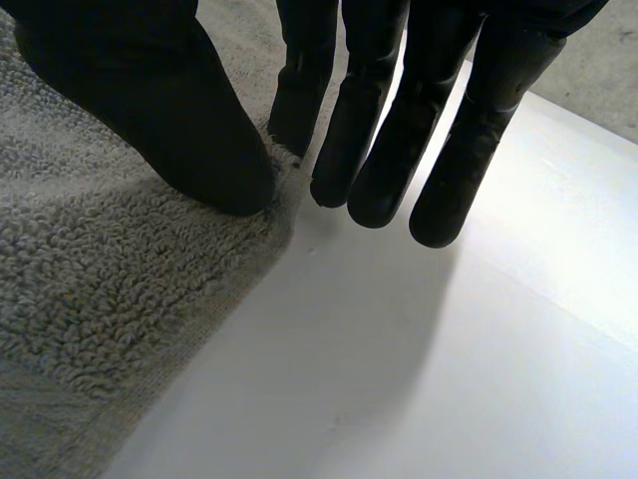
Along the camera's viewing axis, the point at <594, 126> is 549 millimetres out.
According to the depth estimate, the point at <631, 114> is 543 millimetres from the camera.
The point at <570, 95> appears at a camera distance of 565 millimetres.
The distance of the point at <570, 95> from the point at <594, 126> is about 57 millimetres.
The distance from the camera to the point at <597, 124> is 565 millimetres.
